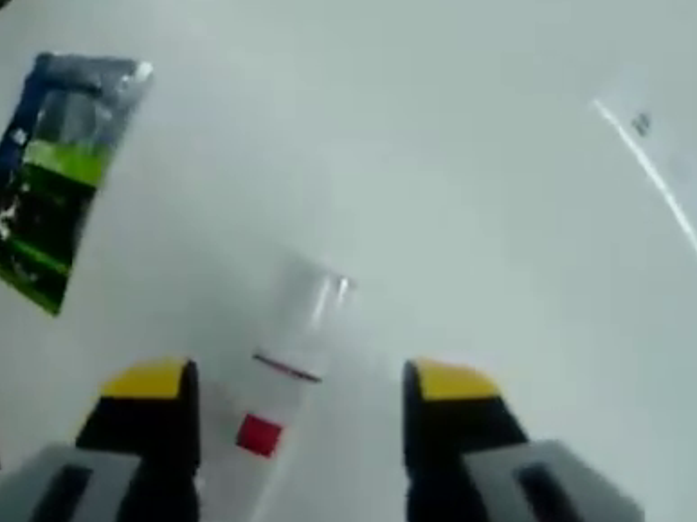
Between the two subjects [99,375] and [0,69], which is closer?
[99,375]

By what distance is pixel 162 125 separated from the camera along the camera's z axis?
0.177 m

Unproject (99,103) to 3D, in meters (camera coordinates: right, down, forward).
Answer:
(-0.150, -0.092, 0.177)

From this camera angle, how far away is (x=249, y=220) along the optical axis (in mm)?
171

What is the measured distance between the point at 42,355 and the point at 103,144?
132mm

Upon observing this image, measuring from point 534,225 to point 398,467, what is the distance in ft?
0.427

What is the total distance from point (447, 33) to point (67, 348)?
0.281m

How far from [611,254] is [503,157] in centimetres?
8.2

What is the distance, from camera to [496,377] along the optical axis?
0.532 feet

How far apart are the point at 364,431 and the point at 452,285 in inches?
3.01

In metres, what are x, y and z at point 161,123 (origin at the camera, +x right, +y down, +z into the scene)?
(-0.101, -0.073, 0.177)

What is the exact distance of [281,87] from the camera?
7.06 inches

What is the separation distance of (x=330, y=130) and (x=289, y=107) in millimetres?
25

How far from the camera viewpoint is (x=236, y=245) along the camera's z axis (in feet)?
0.555

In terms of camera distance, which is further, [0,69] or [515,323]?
[0,69]

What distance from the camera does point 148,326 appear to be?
0.539ft

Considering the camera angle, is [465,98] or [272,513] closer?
[272,513]

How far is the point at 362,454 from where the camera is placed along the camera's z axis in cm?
15.8

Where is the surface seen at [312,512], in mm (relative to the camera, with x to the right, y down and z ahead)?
(-13, 124, 154)

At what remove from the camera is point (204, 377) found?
0.162 meters

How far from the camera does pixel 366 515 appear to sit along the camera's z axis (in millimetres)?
154
